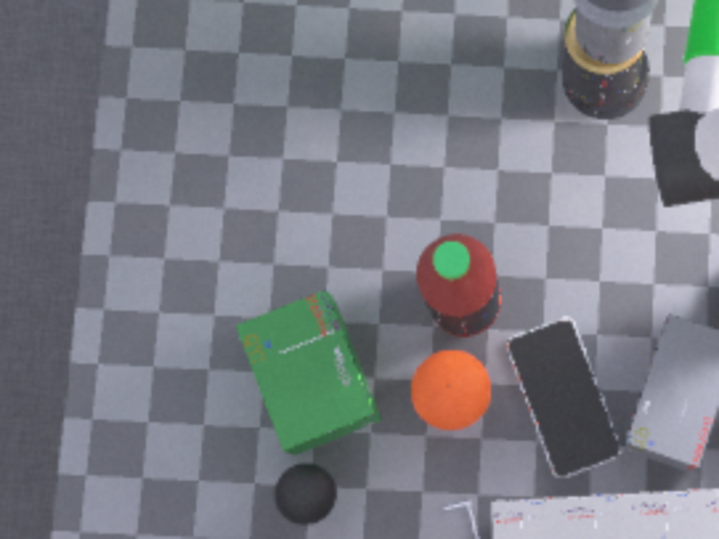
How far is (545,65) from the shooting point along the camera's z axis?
5.125 ft

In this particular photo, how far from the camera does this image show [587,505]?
1.172m

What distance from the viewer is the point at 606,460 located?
1.476 meters

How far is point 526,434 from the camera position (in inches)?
58.97

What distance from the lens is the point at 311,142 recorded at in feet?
5.167

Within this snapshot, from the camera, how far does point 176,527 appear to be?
1521 millimetres

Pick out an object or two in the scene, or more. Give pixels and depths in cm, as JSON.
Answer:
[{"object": "ball", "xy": [306, 495], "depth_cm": 145.6}]

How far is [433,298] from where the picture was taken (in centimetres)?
137.2

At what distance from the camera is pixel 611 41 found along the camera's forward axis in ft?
4.393

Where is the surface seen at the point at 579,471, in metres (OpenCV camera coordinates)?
(0.206, 0.190, 1.478)
